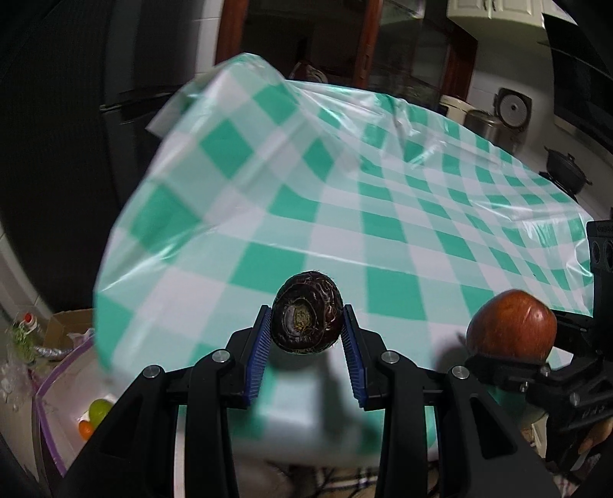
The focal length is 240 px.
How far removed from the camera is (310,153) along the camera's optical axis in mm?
331

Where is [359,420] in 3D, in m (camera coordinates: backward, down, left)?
(-0.114, 0.101, -0.032)

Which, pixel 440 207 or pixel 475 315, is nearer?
pixel 475 315

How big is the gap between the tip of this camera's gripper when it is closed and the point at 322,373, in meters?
0.044

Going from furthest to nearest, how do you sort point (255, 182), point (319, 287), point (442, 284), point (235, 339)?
point (255, 182) → point (442, 284) → point (319, 287) → point (235, 339)

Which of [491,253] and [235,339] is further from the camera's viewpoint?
[491,253]

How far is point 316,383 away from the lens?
13.2cm

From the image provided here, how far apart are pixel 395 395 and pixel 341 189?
1.084ft

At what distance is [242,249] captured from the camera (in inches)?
8.48

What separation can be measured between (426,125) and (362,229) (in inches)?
17.01

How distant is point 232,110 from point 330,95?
1.162 feet

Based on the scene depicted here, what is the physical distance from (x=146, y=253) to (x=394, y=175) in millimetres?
467

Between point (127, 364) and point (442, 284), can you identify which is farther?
point (442, 284)

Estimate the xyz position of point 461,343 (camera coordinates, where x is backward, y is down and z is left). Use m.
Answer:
(-0.163, 0.078, -0.135)

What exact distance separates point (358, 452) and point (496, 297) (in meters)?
0.125

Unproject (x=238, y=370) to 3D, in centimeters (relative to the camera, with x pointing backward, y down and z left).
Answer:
(-7.5, 4.2, 2.5)

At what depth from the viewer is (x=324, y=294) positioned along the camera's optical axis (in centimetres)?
11.4

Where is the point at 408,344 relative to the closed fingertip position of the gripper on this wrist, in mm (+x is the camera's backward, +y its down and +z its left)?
(-30, 35, -78)

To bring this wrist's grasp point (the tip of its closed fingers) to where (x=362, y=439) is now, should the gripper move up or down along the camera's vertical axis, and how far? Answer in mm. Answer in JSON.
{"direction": "down", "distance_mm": 74}

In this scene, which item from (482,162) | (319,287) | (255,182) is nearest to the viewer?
(319,287)

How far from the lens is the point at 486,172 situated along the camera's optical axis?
0.491 metres

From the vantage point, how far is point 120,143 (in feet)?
1.025

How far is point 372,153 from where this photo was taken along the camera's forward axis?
48.7cm

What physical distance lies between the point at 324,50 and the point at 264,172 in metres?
2.321

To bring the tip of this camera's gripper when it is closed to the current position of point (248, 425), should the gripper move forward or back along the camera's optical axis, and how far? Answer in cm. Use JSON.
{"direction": "back", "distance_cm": 2.6}

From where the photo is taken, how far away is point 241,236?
227 millimetres

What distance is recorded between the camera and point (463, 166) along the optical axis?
49.8cm
